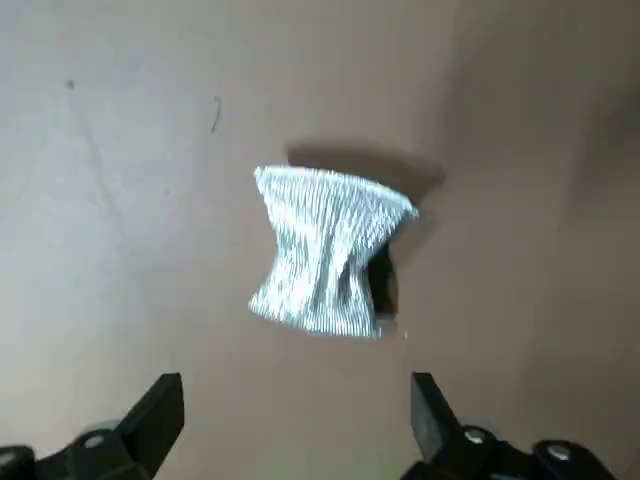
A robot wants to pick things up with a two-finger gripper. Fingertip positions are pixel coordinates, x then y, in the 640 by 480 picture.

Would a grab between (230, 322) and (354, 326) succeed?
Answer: No

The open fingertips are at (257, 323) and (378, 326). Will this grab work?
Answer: No

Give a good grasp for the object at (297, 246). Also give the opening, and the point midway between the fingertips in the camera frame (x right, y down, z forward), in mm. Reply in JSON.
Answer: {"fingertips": [[260, 241], [388, 262]], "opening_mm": 83, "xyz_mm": [2, 6, 248]}

